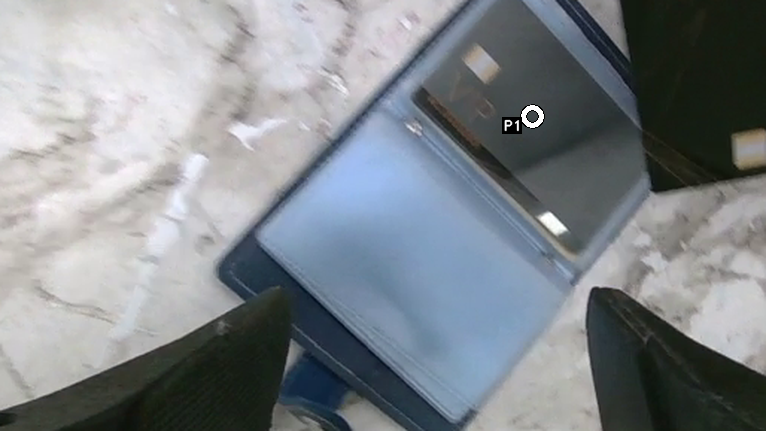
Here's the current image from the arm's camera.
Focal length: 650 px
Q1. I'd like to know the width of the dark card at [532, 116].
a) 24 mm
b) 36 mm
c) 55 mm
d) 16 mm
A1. c

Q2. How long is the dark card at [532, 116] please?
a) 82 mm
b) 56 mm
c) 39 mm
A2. a

